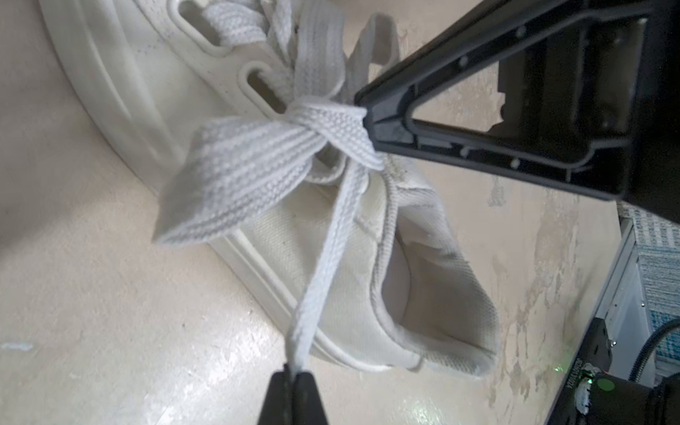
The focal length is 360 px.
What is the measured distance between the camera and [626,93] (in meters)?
0.108

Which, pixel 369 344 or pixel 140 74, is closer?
pixel 140 74

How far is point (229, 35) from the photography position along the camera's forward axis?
4.41 inches

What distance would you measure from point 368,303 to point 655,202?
8.9 centimetres

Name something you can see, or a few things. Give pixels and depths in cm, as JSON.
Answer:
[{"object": "knot", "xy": [333, 121], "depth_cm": 9.9}]

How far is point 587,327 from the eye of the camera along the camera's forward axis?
20.64 inches

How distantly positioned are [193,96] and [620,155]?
0.132 m

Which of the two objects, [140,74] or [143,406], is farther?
[143,406]

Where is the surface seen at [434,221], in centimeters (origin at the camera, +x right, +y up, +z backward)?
(3.8, -0.3, -15.7)

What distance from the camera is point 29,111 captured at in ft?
0.385

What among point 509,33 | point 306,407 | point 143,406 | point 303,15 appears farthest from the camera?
point 143,406

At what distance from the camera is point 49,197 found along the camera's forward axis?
4.86 inches

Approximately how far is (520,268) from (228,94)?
0.360 meters

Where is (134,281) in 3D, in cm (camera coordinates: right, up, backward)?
(-8.8, -2.7, -14.6)

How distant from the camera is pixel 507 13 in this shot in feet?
0.344

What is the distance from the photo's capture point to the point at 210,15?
0.358ft

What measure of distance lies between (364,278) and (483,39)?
7.9 cm

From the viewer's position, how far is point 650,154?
113 mm
